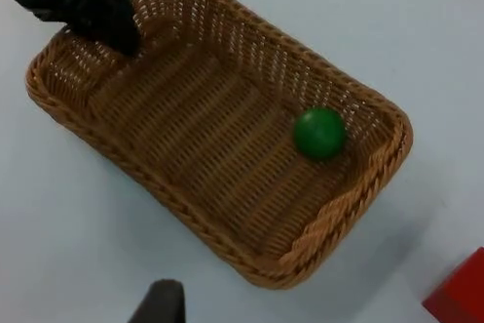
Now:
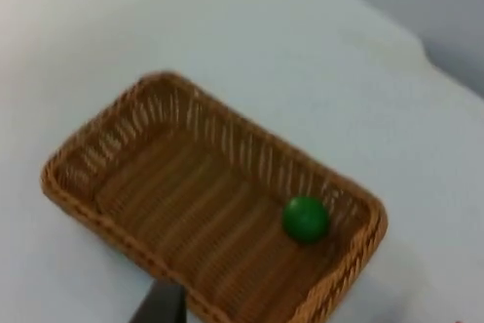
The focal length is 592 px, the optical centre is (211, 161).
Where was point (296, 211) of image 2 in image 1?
[310, 125]
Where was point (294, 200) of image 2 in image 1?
[308, 113]
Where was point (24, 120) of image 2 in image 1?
[9, 11]
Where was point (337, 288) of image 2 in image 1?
[352, 210]
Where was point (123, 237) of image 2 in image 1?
[117, 148]
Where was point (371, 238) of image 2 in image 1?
[393, 156]
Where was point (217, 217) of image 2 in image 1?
[222, 126]
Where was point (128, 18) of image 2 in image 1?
out of view
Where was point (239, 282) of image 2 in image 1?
[244, 198]
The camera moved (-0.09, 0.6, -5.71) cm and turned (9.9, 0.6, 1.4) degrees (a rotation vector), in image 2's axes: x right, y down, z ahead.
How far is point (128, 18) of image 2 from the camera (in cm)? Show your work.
Same point in image 1: out of view, so can't triangulate
Depth by eye: about 81.2 cm
